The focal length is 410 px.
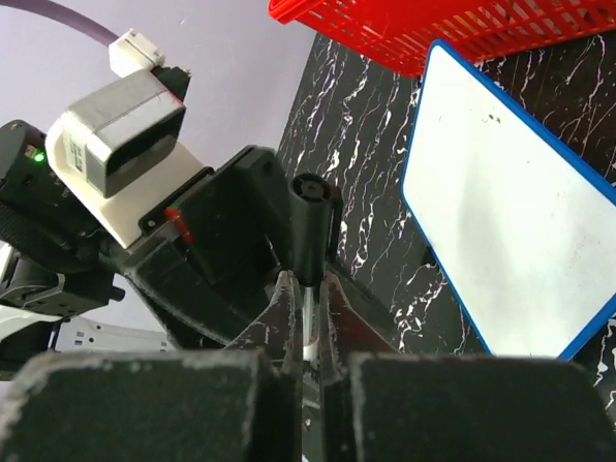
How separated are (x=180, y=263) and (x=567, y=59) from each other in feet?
1.524

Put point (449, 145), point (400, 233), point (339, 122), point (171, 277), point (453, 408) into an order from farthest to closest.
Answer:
point (339, 122) > point (400, 233) > point (449, 145) > point (171, 277) > point (453, 408)

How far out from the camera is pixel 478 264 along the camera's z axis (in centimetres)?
37.7

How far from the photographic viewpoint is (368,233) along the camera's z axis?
23.96 inches

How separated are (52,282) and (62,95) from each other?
1.999 ft

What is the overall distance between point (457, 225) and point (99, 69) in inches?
27.91

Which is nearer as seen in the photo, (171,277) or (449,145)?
(171,277)

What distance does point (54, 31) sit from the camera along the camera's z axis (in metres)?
0.713

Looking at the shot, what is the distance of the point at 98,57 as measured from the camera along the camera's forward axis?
75.3cm

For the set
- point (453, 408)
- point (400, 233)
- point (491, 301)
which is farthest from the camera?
point (400, 233)

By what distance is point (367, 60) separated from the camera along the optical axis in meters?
0.740

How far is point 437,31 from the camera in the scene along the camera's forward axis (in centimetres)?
46.7

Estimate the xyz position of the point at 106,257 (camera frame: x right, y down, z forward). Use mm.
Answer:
(-119, 16, 243)

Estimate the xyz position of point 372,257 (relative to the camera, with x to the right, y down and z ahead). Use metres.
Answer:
(0.094, 0.039, 0.587)

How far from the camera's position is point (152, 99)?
16.0cm

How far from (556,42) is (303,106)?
539mm

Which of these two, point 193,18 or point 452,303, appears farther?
point 193,18

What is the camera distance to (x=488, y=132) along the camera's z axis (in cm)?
33.3

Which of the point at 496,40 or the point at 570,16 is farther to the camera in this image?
the point at 496,40

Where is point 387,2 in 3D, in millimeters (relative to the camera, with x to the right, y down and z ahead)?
(86, -249, 433)

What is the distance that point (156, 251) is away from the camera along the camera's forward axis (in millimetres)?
175

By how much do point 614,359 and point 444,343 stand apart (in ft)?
0.540

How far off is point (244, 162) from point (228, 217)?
0.028 metres
